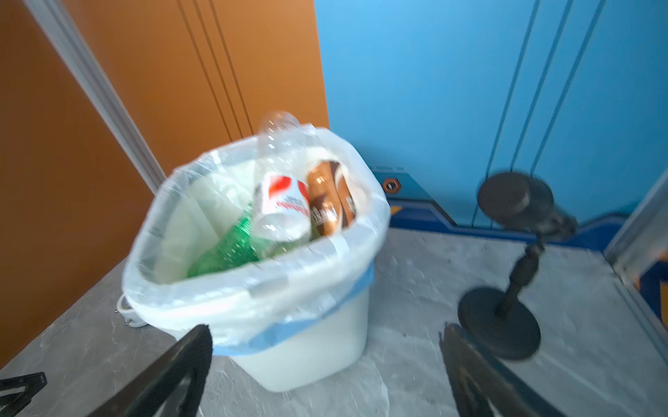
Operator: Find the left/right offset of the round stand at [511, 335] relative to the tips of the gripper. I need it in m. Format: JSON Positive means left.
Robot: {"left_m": -0.295}
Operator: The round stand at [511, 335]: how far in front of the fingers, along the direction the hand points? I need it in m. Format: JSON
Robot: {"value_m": 0.176}
